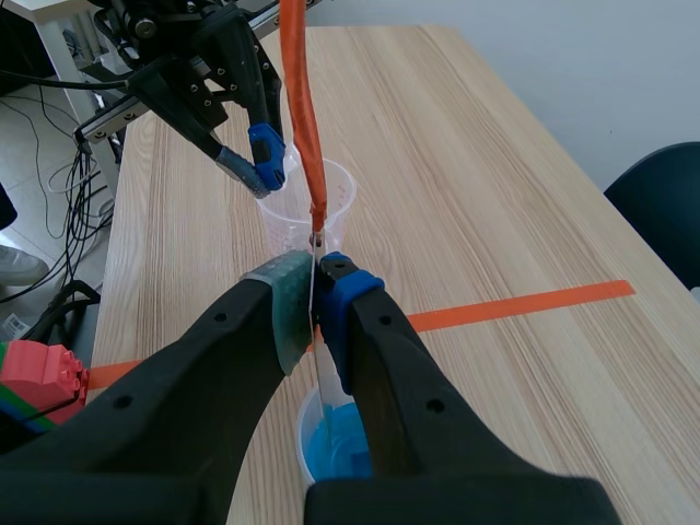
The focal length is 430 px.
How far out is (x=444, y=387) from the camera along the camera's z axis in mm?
70

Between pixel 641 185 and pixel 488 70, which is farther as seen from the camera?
pixel 488 70

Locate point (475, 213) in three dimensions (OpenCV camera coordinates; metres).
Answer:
(0.142, -0.056, 0.516)

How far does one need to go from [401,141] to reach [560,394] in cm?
38.3

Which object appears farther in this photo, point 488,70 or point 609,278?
point 488,70

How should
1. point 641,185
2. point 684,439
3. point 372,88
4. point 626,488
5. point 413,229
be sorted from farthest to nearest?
point 372,88 > point 641,185 > point 413,229 > point 684,439 > point 626,488

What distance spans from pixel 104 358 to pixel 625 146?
39.22 inches

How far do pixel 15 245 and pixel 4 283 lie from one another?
0.683 ft

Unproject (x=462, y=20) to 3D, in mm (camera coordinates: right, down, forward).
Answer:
(249, -570, 1006)

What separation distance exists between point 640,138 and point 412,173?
60.3 centimetres

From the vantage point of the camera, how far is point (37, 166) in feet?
5.025

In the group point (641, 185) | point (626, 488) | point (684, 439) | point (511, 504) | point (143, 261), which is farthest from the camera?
point (641, 185)

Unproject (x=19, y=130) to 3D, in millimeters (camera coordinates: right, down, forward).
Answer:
(-1325, -509, 1654)

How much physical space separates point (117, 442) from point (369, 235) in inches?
16.98

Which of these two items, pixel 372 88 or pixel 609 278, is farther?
pixel 372 88

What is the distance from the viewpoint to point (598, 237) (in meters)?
0.502

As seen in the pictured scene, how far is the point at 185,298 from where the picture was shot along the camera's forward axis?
16.31 inches

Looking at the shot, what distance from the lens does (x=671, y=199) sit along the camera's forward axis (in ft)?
1.775

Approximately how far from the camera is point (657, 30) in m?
0.752

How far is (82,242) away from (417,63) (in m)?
1.138

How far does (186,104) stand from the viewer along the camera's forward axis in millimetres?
228

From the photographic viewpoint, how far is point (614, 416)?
14.31 inches

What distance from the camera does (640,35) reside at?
774 millimetres
